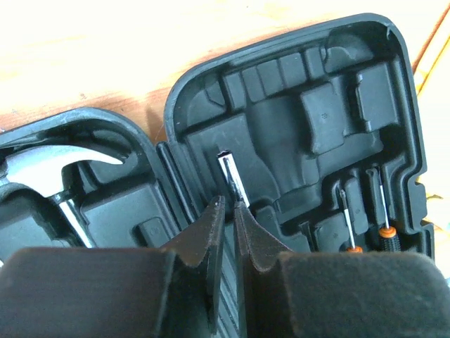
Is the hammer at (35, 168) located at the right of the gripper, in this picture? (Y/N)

N

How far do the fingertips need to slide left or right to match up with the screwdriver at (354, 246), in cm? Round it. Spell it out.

Right by nine centimetres

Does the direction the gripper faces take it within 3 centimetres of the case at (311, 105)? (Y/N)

N

